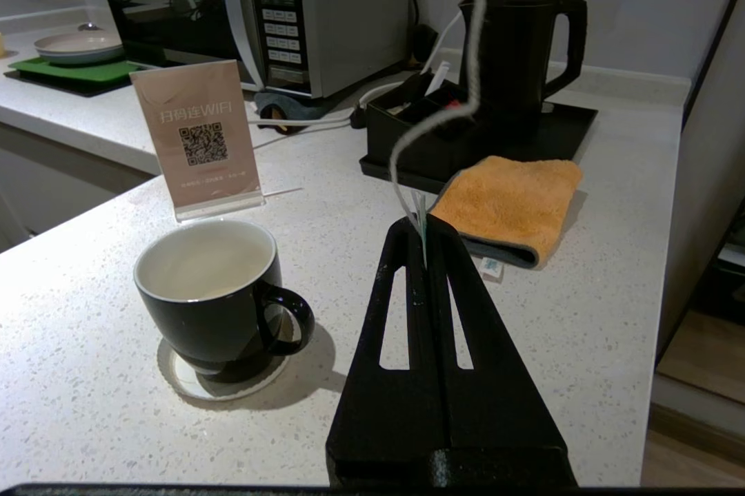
Suppose the kettle gets towed away from the cup. Which side of the kettle is at the front, left or right?

Right.

Leave the rightmost of the two items and take the other. Which one gets taken, the cup or the kettle?

The cup.

Suppose a radar at the camera lens pinged once. Would the echo off the cup arrive before the echo off the kettle?

Yes.

